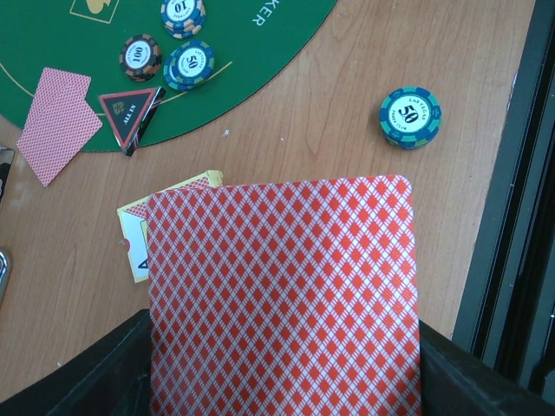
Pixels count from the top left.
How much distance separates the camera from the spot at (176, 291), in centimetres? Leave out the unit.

8.1

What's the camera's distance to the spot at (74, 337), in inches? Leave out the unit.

12.1

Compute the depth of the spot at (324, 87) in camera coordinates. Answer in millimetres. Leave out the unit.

269

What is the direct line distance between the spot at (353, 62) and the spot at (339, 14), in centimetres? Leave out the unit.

4.4

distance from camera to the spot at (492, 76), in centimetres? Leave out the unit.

23.8

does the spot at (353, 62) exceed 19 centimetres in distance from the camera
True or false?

True.

